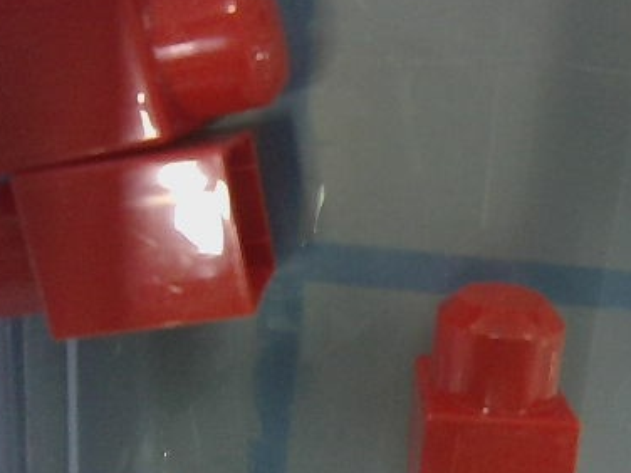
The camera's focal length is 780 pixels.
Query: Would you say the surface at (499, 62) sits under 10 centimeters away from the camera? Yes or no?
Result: no
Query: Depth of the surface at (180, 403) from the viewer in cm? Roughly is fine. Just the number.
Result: 19
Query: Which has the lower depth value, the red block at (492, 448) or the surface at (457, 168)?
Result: red block at (492, 448)
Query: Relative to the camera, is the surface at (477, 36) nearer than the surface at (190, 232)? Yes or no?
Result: no
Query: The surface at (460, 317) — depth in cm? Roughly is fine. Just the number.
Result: 15
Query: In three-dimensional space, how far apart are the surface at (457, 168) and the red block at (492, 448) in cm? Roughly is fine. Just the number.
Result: 6
